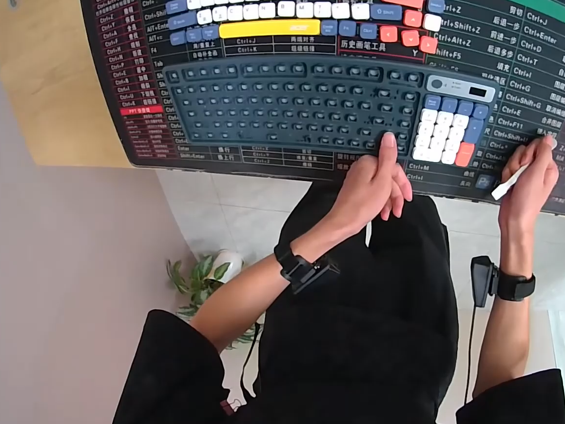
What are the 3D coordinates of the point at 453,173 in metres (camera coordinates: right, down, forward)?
(0.230, -0.054, 0.355)

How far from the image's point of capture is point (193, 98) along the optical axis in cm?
36.2

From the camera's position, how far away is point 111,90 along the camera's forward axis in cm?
40.1

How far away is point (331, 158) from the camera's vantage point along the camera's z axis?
15.74 inches

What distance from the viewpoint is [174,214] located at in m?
2.009

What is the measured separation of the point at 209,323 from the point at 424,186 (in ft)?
1.133

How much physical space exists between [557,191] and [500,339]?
246mm

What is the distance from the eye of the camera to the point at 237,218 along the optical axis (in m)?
1.911

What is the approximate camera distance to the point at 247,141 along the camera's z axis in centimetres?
40.8

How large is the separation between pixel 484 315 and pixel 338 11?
1.418ft

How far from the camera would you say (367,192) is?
339 mm

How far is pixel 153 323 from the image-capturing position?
1.008ft

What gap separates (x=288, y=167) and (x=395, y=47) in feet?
0.753

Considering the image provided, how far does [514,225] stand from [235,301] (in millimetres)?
362

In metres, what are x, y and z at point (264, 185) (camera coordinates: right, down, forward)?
(-0.100, -0.145, 1.624)

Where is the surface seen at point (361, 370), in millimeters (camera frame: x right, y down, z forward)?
(104, 223, 366)

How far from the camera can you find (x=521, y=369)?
26.7 centimetres
